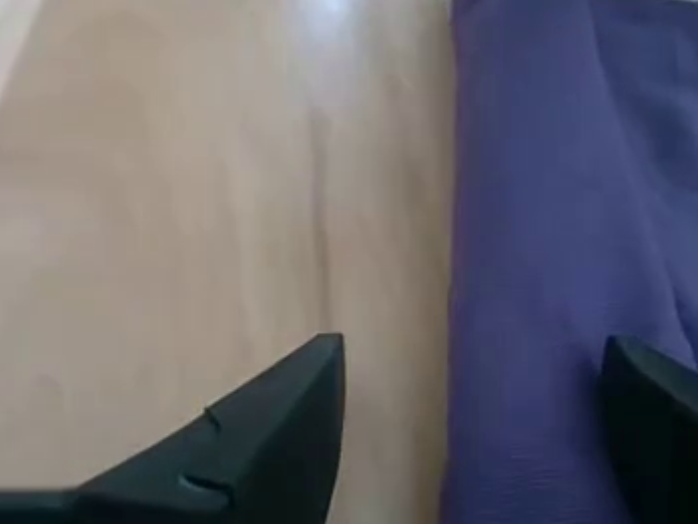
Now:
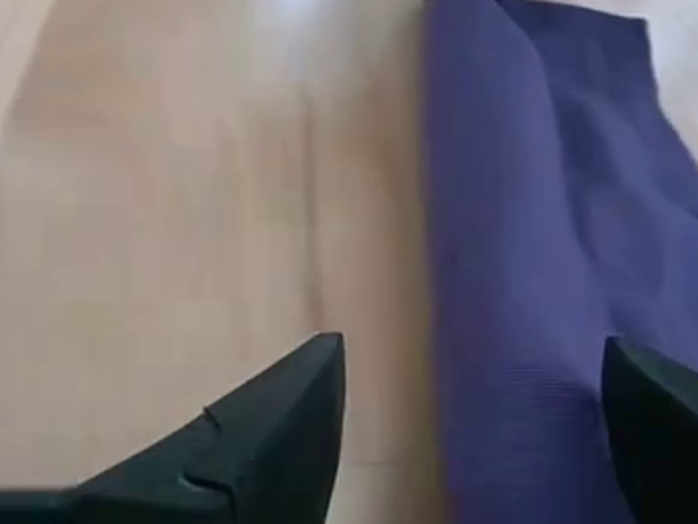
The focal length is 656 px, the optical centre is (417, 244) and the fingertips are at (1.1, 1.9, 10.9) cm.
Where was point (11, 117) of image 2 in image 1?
out of view
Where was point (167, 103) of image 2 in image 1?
[157, 130]
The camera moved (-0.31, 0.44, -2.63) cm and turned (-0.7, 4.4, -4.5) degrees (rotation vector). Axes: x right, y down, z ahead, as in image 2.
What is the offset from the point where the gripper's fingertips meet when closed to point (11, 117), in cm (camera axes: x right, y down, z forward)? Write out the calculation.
In image 1: out of view, so can't triangulate
Estimated depth ≈ 14.7 cm
Right of the camera = (x − centre x) × depth / focal length = (11 − 417) × 14.7 / 656 = -9.1 cm
Down from the camera = (y − centre y) × depth / focal length = (117 − 244) × 14.7 / 656 = -2.8 cm
Offset = (right, down, depth) − fingertips = (-9.1, -2.8, 14.7) − (1.1, 1.9, 10.9) = (-10.2, -4.7, 3.8) cm
Between the fingers? no
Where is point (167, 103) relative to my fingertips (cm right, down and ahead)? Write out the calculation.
In image 1: (157, 130)
Lens distortion: small
Corrected for the turn = (157, 130) rotated by (0.7, -4.4, 4.5) degrees = (107, 95)
Parallax in x = 107 − 167 = -60 px
Pixels from centre = 107 − 417 = -310 px
Depth = (focal length × move right − pixels from centre × move ahead) / parallax = (656 × (-0.31) − (-310) × (-2.63)) / (-60) = (-203.36 − 815.3) / (-60) = -1018.66 / (-60) = 17.0 cm
Right of the camera = (x − centre x) × depth / focal length = (167 − 417) × 17.0 / 656 = -6.5 cm
Down from the camera = (y − centre y) × depth / focal length = (103 − 244) × 17.0 / 656 = -3.7 cm
Offset = (right, down, depth) − fingertips = (-6.5, -3.7, 17.0) − (1.1, 1.9, 10.9) = (-7.6, -5.6, 6.1) cm
Between the fingers? no
